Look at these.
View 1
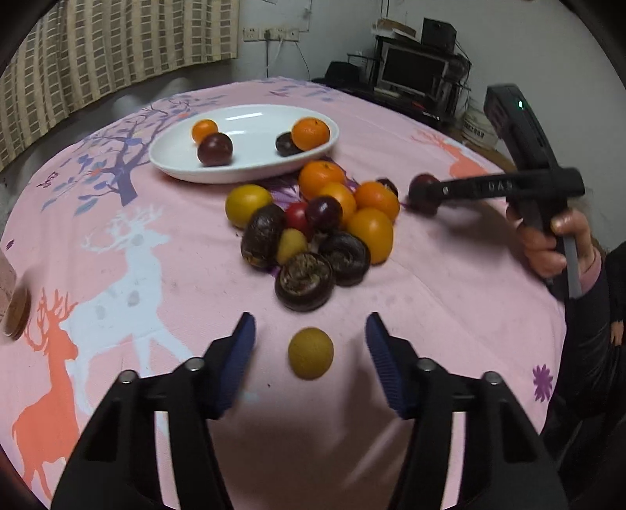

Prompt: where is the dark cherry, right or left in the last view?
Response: left

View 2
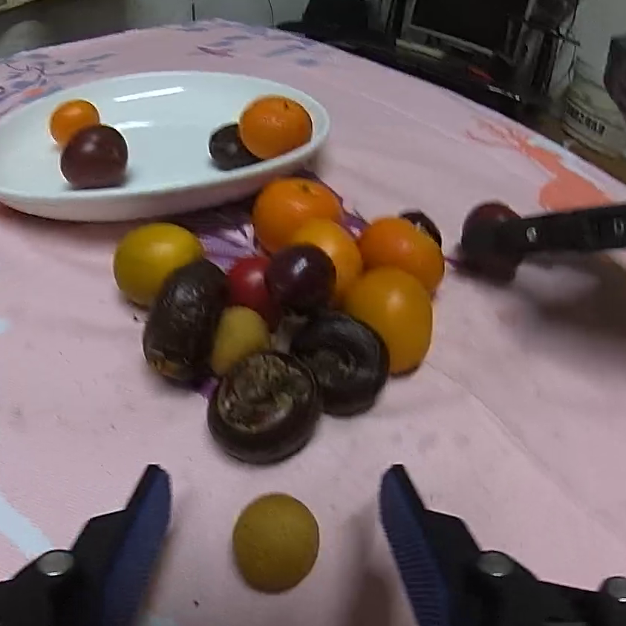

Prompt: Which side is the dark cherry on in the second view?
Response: left

